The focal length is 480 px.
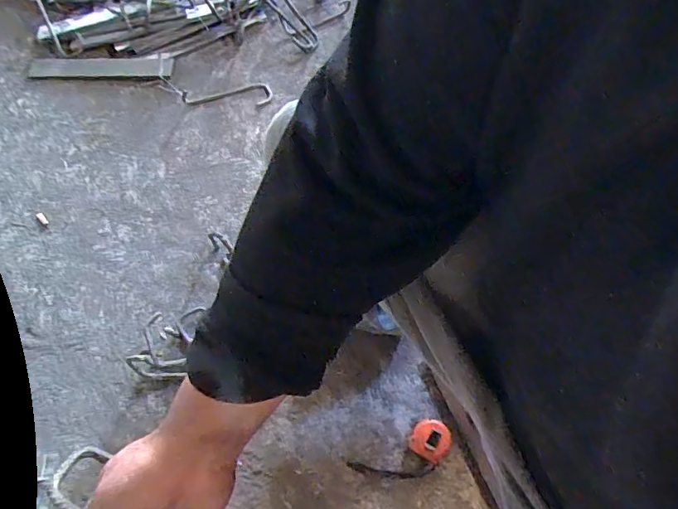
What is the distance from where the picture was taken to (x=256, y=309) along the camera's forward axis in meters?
0.342

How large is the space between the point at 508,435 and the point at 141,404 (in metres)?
0.657

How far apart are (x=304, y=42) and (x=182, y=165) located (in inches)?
16.75

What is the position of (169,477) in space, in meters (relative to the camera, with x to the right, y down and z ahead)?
(-0.127, 0.167, 0.360)

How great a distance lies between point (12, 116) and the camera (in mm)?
1096

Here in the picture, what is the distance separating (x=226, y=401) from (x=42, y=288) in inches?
29.21

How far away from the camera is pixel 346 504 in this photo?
77.5cm

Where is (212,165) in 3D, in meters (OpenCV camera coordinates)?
(-0.270, -0.190, 1.022)

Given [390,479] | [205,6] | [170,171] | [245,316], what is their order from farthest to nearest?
[205,6]
[170,171]
[390,479]
[245,316]

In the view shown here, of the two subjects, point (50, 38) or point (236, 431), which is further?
point (50, 38)

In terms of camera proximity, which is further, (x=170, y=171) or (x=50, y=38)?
(x=50, y=38)

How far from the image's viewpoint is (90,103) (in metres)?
1.094

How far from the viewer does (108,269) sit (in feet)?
3.045

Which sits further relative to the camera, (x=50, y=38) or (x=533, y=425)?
(x=50, y=38)

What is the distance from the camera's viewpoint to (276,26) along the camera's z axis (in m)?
1.168

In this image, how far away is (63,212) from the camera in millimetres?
991

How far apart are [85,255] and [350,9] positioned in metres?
0.849

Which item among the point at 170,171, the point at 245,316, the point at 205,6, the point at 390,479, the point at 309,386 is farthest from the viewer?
the point at 205,6

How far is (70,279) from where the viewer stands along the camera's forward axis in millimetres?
924

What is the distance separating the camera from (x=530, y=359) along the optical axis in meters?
0.386

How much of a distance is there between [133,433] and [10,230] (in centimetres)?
49.5

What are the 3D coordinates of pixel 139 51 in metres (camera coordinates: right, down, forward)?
(-0.474, -0.482, 1.136)

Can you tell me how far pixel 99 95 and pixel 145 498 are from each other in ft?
3.310
